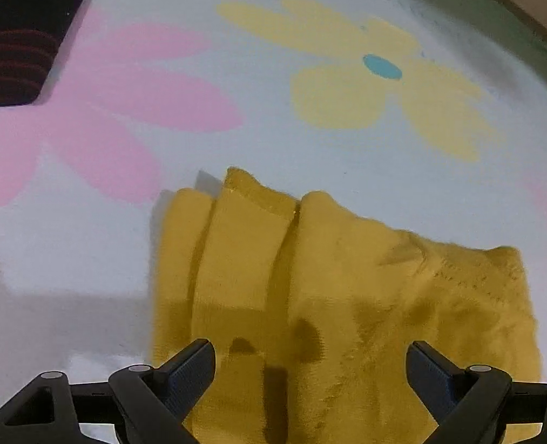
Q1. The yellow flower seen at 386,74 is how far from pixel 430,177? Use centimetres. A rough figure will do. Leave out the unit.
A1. 14

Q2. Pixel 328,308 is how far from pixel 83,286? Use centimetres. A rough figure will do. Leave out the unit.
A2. 12

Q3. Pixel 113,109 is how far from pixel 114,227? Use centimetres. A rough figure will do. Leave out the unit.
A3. 9

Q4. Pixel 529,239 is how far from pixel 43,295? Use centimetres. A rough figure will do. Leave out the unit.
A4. 39

